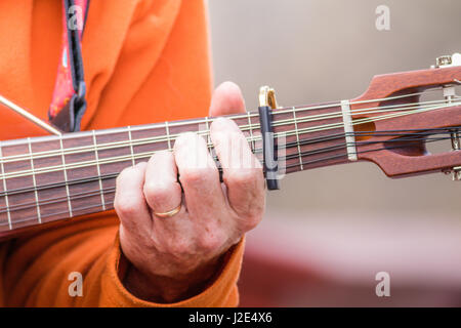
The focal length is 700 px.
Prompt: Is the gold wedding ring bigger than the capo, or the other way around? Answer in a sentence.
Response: Of the gold wedding ring and the capo, the bigger one in real life is the capo.

